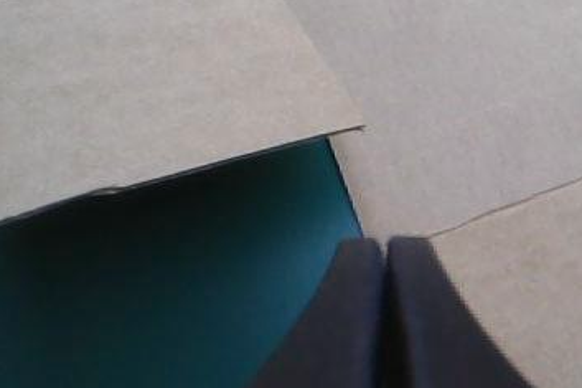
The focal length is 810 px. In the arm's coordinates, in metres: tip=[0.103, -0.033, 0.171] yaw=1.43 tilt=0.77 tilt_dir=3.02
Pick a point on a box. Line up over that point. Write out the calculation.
Box: at (554, 58)
Spot straight below the gripper: (399, 357)
Error right in the image: about 0.047 m
Error up in the image: about 0.080 m
Image right, in the arm's axes = (cos(yaw), sin(yaw)) = (cos(1.43), sin(1.43)) = (0.140, 0.990)
Image up, in the arm's axes = (-sin(yaw), cos(yaw)) = (-0.990, 0.140)
Move = error right * image right + error up * image up = 0.047 * (0.140, 0.990) + 0.080 * (-0.990, 0.140) = (-0.073, 0.058) m
Target = tip + move = (0.103, -0.033) + (-0.073, 0.058) = (0.030, 0.025) m
Distance to move = sqrt((-0.073)^2 + 0.058^2) = 0.093 m
Lined up to begin with (within 0.02 m)? 0.093 >= 0.02, so no
